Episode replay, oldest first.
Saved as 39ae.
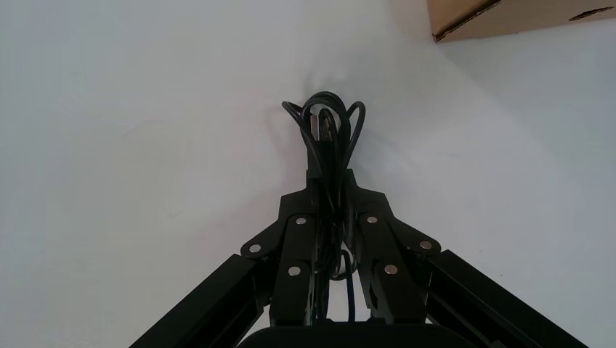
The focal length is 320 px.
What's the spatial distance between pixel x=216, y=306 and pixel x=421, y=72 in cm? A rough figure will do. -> 16
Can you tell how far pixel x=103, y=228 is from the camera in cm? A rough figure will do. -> 15
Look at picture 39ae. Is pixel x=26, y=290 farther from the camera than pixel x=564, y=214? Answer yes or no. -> no
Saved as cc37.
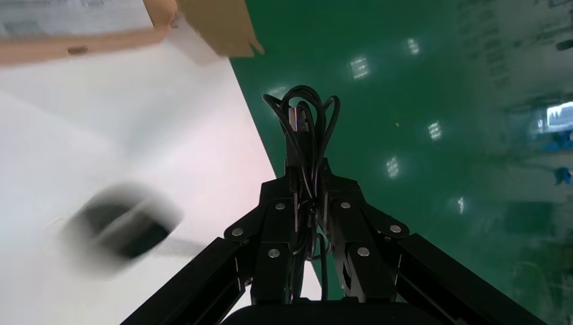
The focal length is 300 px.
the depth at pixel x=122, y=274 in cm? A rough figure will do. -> 31
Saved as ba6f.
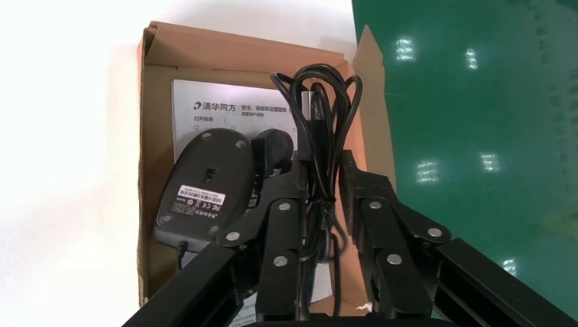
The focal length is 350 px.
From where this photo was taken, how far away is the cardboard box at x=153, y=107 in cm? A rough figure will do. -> 28
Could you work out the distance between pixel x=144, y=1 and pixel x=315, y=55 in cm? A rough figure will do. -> 15
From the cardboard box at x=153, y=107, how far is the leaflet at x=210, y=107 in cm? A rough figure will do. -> 5
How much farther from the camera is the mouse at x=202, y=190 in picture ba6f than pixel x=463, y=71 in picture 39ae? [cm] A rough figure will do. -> 7
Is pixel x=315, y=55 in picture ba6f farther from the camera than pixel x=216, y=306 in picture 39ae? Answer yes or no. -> yes
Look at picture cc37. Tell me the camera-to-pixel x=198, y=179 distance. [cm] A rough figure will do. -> 37
